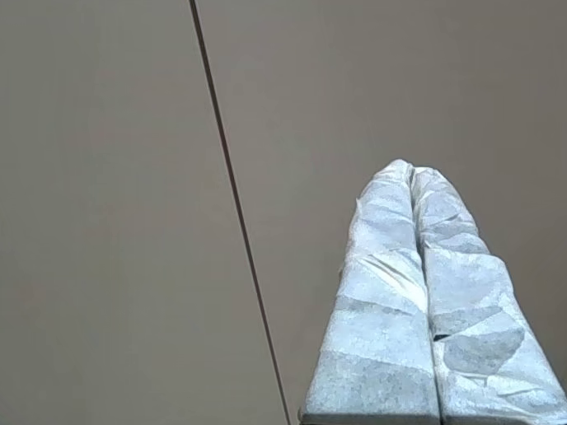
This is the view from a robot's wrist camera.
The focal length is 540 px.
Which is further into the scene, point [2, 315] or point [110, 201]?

point [2, 315]

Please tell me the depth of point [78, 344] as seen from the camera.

29.2 inches

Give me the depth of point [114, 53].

17.1 inches

